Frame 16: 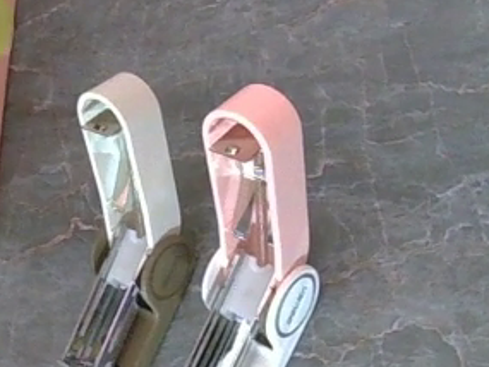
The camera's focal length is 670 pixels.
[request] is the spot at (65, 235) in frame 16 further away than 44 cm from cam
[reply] nope
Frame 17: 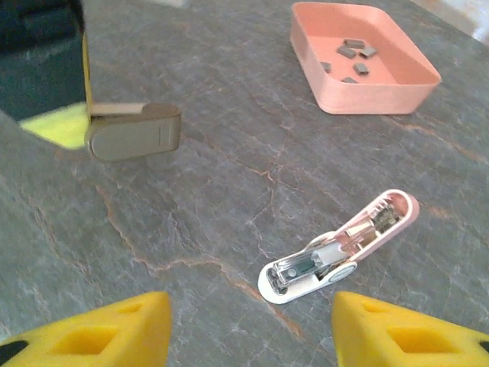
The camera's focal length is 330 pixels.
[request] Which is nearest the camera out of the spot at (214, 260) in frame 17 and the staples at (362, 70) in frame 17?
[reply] the spot at (214, 260) in frame 17
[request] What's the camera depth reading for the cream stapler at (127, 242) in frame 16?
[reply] 22.8 cm
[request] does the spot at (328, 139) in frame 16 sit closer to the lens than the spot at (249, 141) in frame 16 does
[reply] nope
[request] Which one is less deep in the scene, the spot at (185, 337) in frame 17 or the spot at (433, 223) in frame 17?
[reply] the spot at (185, 337) in frame 17
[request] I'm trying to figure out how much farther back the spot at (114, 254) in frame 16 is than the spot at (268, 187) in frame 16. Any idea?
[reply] 5.1 cm
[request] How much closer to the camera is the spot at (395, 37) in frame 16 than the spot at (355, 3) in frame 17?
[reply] 31.2 cm
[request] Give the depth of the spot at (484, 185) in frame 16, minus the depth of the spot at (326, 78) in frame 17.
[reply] -11.1 cm
